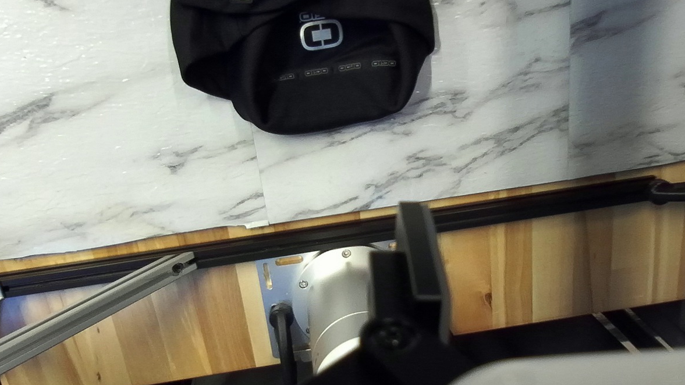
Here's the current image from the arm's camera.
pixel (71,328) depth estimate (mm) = 510
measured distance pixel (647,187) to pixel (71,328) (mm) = 562
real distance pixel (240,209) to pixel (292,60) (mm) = 156
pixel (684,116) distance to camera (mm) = 611
